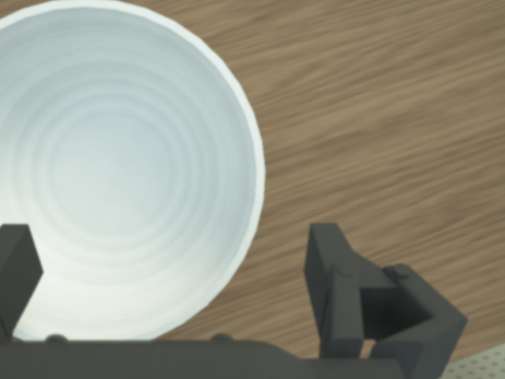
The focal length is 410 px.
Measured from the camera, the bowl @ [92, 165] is 189 mm away.
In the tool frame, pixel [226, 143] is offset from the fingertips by 19 mm right, 12 mm up and 52 mm forward.
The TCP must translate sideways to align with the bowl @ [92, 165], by 44 mm left.
